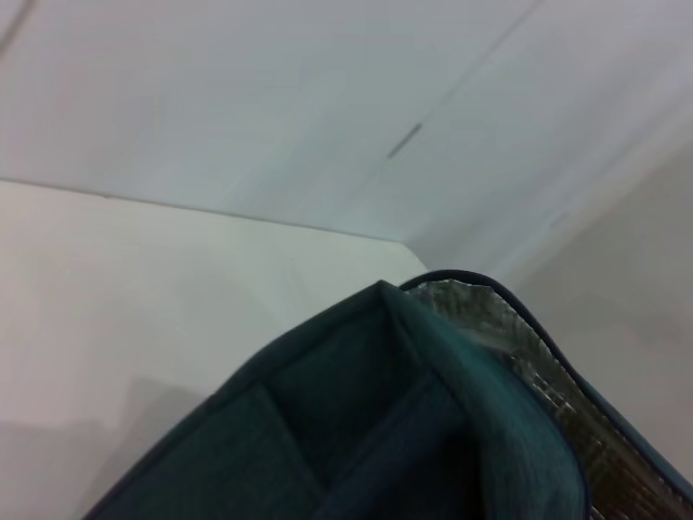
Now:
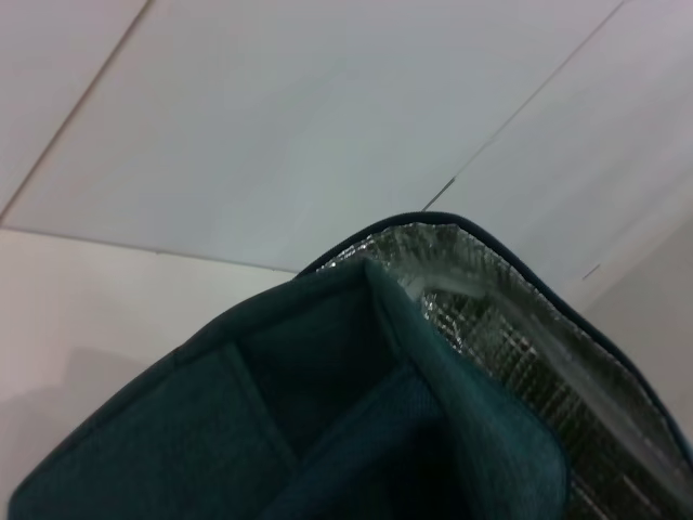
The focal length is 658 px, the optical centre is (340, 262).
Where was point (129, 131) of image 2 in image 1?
[68, 68]
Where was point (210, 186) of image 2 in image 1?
[161, 129]
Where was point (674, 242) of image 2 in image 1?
[641, 191]
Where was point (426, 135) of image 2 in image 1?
[391, 79]
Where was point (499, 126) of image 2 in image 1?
[468, 71]
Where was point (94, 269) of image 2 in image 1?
[36, 214]
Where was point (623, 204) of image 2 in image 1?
[592, 153]
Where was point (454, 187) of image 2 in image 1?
[420, 134]
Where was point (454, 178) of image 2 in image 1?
[420, 124]
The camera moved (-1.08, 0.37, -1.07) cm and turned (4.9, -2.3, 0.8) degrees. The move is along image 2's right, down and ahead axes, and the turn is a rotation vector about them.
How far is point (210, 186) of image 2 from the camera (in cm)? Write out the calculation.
In image 1: (161, 129)
Lens distortion: small
Without the rotation = (161, 129) rotated by (-4.9, 2.3, -0.8) degrees = (190, 190)
Disparity in x = 190 - 210 = -20 px
Pixels from centre = 190 - 340 = -150 px
Depth = (focal length * move right - pixels from centre * move ahead) / disparity = (658 * (-1.08) - (-150) * (-1.07)) / (-20) = (-710.64 - 160.5) / (-20) = -871.14 / (-20) = 43.6 cm
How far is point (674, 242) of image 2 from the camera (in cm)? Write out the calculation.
In image 1: (641, 191)
Lens distortion: small
Without the rotation = (641, 191) rotated by (-4.9, 2.3, -0.8) degrees = (671, 242)
Disparity in x = 671 - 674 = -3 px, too small to triangulate
Depth by eye ~ 157.8 cm
